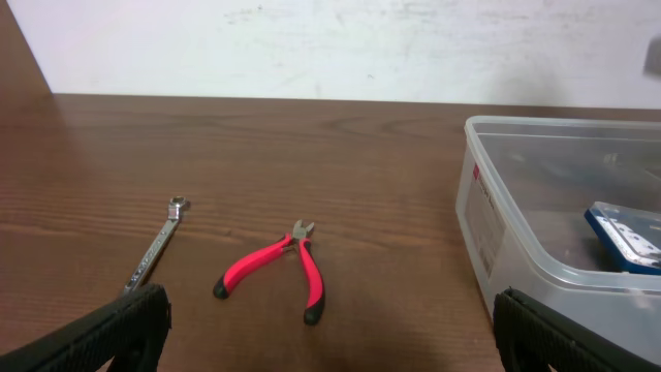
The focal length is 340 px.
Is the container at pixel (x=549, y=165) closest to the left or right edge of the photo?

Right.

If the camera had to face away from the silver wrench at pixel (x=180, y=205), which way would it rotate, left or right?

Right.

